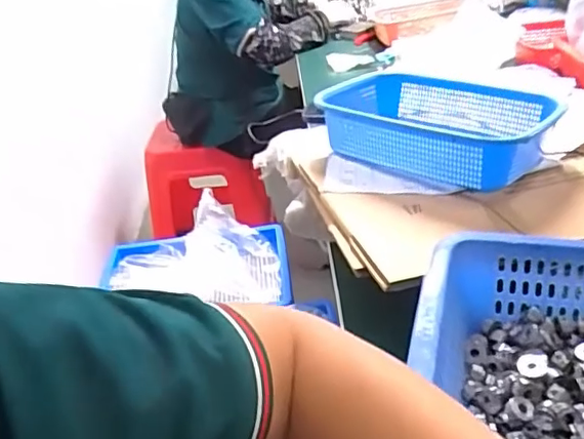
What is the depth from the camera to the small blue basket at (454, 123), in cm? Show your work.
Edges: (314, 98), (546, 131)
Actual span across the line of sight ≈ 30.5 cm
Span in the image = √((546 - 314)² + (131 - 98)²) = 234 px
Focal length ≈ 590 px
Distance = focal length · actual span / span in the image = 590 · 30.5 / 234 = 76.9 cm
